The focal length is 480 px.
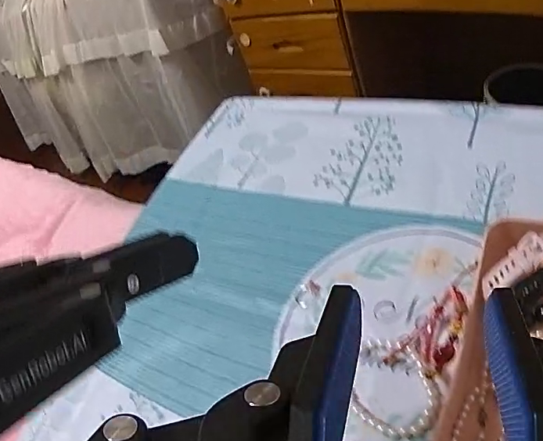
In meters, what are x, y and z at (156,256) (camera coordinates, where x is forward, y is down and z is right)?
(0.185, 0.014, -0.046)

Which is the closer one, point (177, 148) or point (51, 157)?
point (177, 148)

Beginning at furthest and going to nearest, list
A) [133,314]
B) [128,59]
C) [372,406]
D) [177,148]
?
[177,148] → [128,59] → [133,314] → [372,406]

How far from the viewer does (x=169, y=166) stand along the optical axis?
1.706 meters

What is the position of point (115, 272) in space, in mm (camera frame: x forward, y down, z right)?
(164, 18, -56)

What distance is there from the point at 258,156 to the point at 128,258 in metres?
0.371

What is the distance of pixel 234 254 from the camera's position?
45.0 centimetres

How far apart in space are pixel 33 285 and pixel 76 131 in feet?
6.016

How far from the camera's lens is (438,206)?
395mm

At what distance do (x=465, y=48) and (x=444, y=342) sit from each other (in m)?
0.923

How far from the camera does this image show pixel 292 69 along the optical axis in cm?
116.7

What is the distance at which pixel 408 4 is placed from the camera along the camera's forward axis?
85.9 cm

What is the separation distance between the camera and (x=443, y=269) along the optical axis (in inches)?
13.90

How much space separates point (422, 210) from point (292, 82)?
2.885ft

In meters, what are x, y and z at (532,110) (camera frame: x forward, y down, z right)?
(0.426, -0.113, 0.262)

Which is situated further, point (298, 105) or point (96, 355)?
point (298, 105)

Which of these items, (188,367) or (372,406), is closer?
(372,406)

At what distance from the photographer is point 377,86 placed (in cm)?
112.3

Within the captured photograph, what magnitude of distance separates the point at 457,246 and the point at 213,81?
1095mm

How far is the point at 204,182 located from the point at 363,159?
0.599 feet

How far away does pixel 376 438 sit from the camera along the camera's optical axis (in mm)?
291

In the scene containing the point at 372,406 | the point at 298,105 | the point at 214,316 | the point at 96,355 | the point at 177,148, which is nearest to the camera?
the point at 96,355

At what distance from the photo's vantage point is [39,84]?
1693 mm
